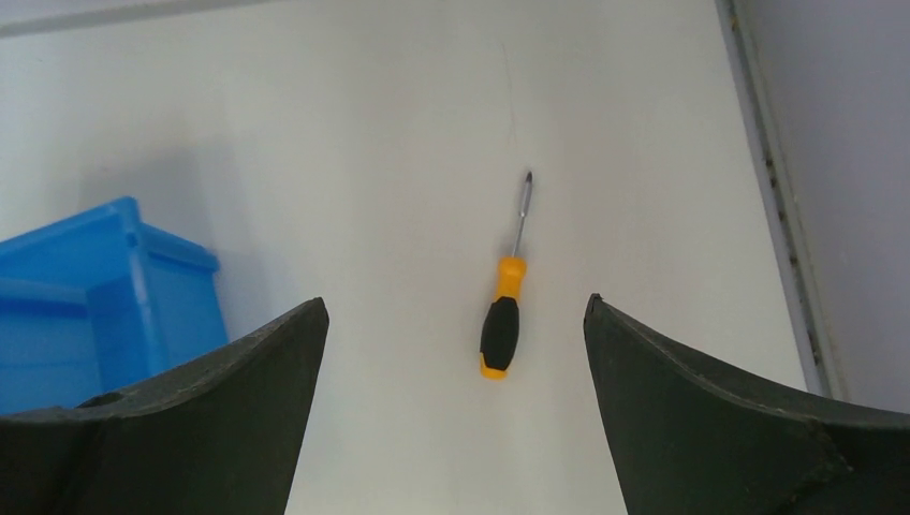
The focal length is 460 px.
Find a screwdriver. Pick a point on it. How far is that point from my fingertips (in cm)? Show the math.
Where the fingertips would meet: at (453, 310), depth ≈ 14.9 cm
Screwdriver: at (500, 324), depth ≈ 39.3 cm
Forward = object depth − fingertip depth = 39.3 − 14.9 = 24.4 cm
Right of the fingertips ≈ 3.7 cm
Down from the fingertips ≈ 4.0 cm
Distance = √(forward² + right² + down²) = √(24.4² + 3.7² + 4.0²) = 25.0 cm
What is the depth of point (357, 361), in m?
0.43
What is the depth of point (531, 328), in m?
0.42
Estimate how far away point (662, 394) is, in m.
0.09
